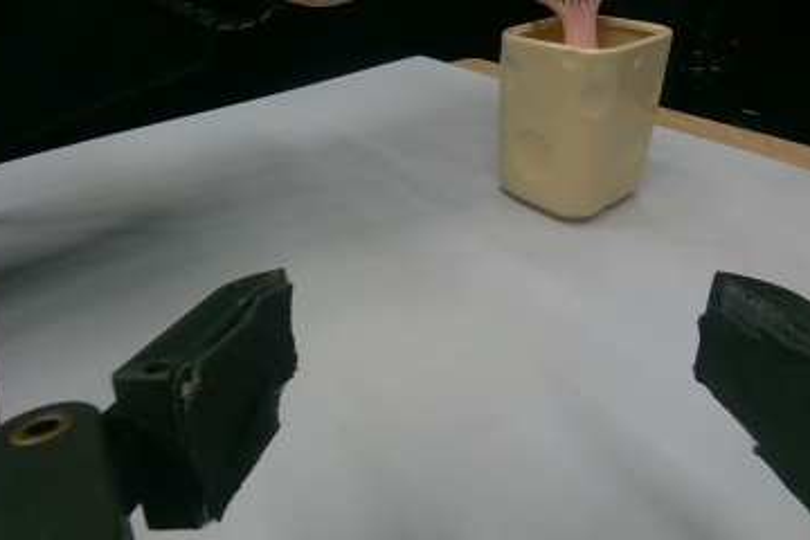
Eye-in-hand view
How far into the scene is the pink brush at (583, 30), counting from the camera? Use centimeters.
approx. 29.5 centimeters
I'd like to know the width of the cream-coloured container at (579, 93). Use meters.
approx. 0.096 meters
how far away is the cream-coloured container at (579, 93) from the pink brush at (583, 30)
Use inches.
approx. 2.2 inches
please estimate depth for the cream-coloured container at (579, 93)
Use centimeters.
approx. 26.8 centimeters
